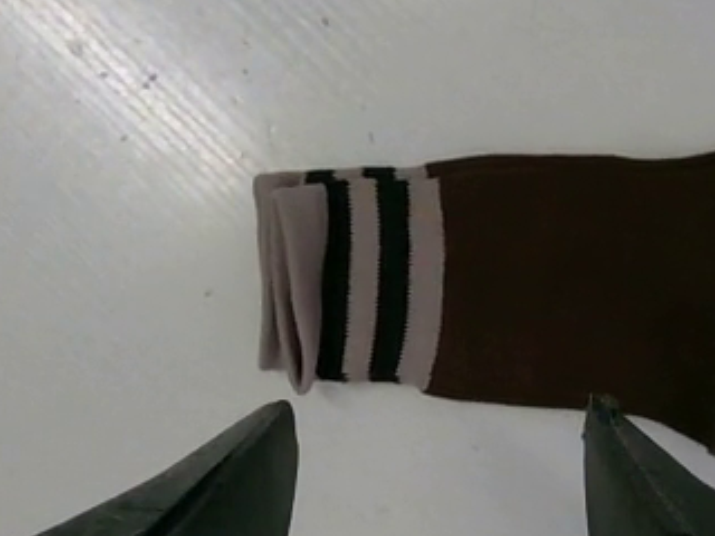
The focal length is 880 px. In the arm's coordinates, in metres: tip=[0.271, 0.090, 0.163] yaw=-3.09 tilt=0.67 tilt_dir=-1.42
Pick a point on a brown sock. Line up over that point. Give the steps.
Brown sock: at (709, 286)
Going straight down, the gripper lands at: (492, 279)
Error right in the picture ~ 0.071 m
Error up in the picture ~ -0.002 m
Picture right, in the arm's axes = (cos(yaw), sin(yaw)) = (cos(-3.09), sin(-3.09)) = (-0.999, -0.052)
Picture up, in the arm's axes = (-sin(yaw), cos(yaw)) = (0.052, -0.999)
Move = error right * picture right + error up * picture up = 0.071 * (-0.999, -0.052) + (-0.002) * (0.052, -0.999) = (-0.071, -0.002) m
Target = tip + move = (0.271, 0.090) + (-0.071, -0.002) = (0.200, 0.088) m
Length of the move = sqrt((-0.071)**2 + (-0.002)**2) = 0.071 m
Lined up before moving (within 0.02 m)? 0.071 >= 0.02, so no
